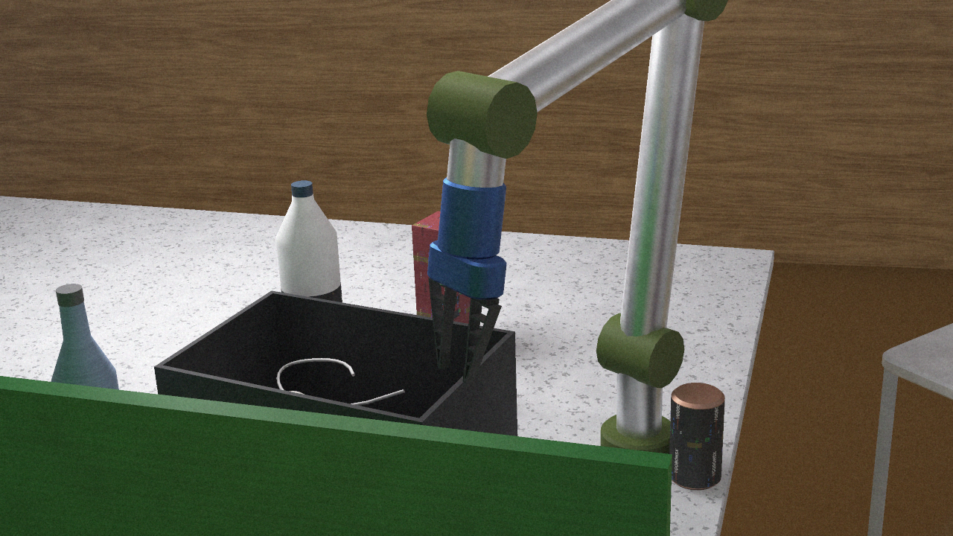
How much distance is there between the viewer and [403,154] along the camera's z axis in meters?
4.255

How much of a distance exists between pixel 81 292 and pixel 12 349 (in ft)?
2.101

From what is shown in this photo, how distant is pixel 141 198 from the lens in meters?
4.512

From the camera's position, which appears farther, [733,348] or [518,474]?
[733,348]

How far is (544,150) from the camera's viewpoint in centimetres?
415.4

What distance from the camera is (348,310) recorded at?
5.643 ft

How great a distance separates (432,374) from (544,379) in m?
0.234

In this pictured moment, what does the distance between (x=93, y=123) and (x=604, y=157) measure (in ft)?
5.982

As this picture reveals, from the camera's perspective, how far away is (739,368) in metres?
1.875

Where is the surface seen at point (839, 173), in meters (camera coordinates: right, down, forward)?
(1.164, -0.304, 3.993)

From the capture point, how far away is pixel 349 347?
5.715ft

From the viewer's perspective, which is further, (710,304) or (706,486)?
(710,304)

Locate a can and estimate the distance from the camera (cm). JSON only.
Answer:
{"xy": [697, 435], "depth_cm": 153.3}

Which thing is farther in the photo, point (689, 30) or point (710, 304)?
point (710, 304)

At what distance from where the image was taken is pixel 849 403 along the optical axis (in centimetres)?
323.2

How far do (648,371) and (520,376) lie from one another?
0.355m

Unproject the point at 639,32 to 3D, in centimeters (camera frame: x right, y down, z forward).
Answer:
(18.2, -26.3, 139.0)

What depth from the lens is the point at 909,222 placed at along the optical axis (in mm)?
4011
